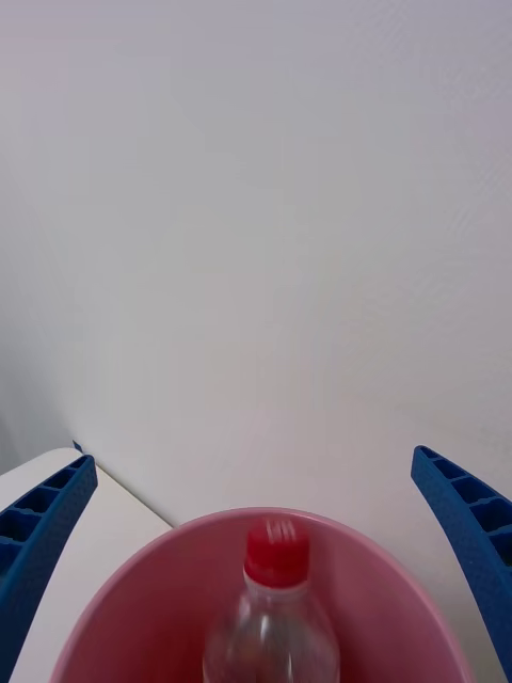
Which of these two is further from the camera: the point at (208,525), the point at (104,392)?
the point at (104,392)
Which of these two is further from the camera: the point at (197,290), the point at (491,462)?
the point at (197,290)
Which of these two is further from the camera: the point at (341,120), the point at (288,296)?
the point at (288,296)
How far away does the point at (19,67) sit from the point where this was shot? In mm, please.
411 mm
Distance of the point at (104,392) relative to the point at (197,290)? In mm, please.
257 mm
